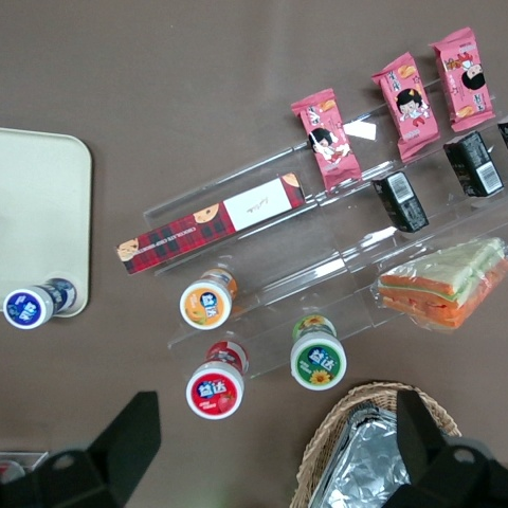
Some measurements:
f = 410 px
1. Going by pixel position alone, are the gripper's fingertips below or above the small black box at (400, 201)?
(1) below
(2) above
(1)
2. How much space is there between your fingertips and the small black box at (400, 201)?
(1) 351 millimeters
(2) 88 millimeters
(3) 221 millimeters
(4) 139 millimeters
(1)
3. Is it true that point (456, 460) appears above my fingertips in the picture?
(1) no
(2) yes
(1)
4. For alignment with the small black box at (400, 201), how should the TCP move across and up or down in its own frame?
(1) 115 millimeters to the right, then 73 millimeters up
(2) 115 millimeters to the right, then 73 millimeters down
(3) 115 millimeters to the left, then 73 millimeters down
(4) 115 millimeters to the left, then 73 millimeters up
(1)
